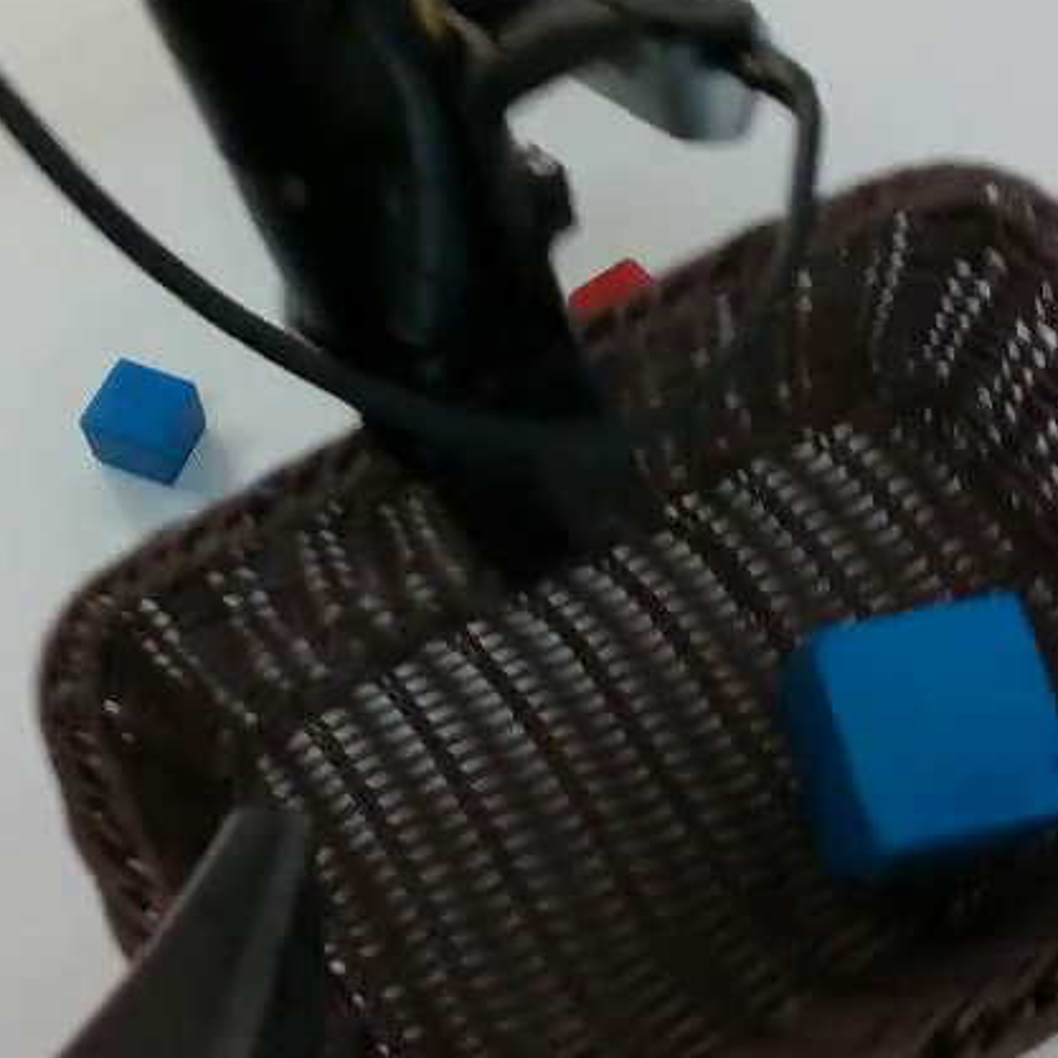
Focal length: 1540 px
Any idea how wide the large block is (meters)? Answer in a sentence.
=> I'd say 0.073 m.
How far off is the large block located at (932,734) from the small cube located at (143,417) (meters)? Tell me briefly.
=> Approximately 0.262 m.
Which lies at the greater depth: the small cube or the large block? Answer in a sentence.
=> That's the small cube.
